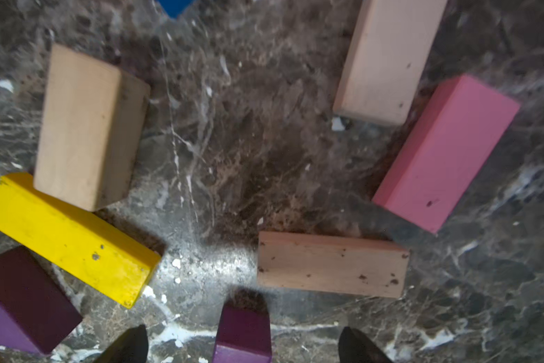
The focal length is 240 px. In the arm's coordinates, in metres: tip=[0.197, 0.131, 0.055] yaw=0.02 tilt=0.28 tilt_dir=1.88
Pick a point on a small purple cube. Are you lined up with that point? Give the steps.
Small purple cube: at (240, 350)
Going straight down, the gripper lands at: (249, 278)
Offset right in the image ~ -0.003 m
Offset up in the image ~ -0.021 m
Image right, in the arm's axes = (cos(yaw), sin(yaw)) = (cos(0.02), sin(0.02)) = (1.000, 0.020)
Image up, in the arm's axes = (-sin(yaw), cos(yaw)) = (-0.020, 1.000)
Move = offset right * image right + offset up * image up = -0.003 * (1.000, 0.020) + (-0.021) * (-0.020, 1.000) = (-0.003, -0.021) m
New position = tip + move = (0.197, 0.131) + (-0.003, -0.021) = (0.194, 0.110) m
Length of the move = sqrt((-0.003)**2 + (-0.021)**2) = 0.021 m
Lined up (within 0.02 m)? 0.021 >= 0.02, so no
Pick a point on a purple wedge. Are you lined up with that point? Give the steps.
Purple wedge: at (18, 300)
Going straight down, the gripper lands at: (249, 278)
Offset right in the image ~ -0.130 m
Offset up in the image ~ -0.008 m
Image right, in the arm's axes = (cos(yaw), sin(yaw)) = (cos(0.02), sin(0.02)) = (1.000, 0.020)
Image up, in the arm's axes = (-sin(yaw), cos(yaw)) = (-0.020, 1.000)
Move = offset right * image right + offset up * image up = -0.130 * (1.000, 0.020) + (-0.008) * (-0.020, 1.000) = (-0.130, -0.011) m
New position = tip + move = (0.197, 0.131) + (-0.130, -0.011) = (0.067, 0.120) m
Length of the move = sqrt((-0.130)**2 + (-0.011)**2) = 0.130 m
Lined up (within 0.02 m)? 0.130 >= 0.02, so no
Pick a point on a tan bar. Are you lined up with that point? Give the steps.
Tan bar: at (332, 264)
Going straight down, the gripper lands at: (249, 278)
Offset right in the image ~ 0.042 m
Offset up in the image ~ 0.017 m
Image right, in the arm's axes = (cos(yaw), sin(yaw)) = (cos(0.02), sin(0.02)) = (1.000, 0.020)
Image up, in the arm's axes = (-sin(yaw), cos(yaw)) = (-0.020, 1.000)
Move = offset right * image right + offset up * image up = 0.042 * (1.000, 0.020) + 0.017 * (-0.020, 1.000) = (0.042, 0.018) m
New position = tip + move = (0.197, 0.131) + (0.042, 0.018) = (0.239, 0.149) m
Length of the move = sqrt(0.042**2 + 0.018**2) = 0.046 m
Lined up (within 0.02 m)? 0.046 >= 0.02, so no
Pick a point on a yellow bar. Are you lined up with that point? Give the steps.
Yellow bar: at (73, 238)
Going straight down, the gripper lands at: (249, 278)
Offset right in the image ~ -0.097 m
Offset up in the image ~ 0.026 m
Image right, in the arm's axes = (cos(yaw), sin(yaw)) = (cos(0.02), sin(0.02)) = (1.000, 0.020)
Image up, in the arm's axes = (-sin(yaw), cos(yaw)) = (-0.020, 1.000)
Move = offset right * image right + offset up * image up = -0.097 * (1.000, 0.020) + 0.026 * (-0.020, 1.000) = (-0.098, 0.024) m
New position = tip + move = (0.197, 0.131) + (-0.098, 0.024) = (0.099, 0.155) m
Length of the move = sqrt((-0.098)**2 + 0.024**2) = 0.101 m
Lined up (within 0.02 m)? 0.101 >= 0.02, so no
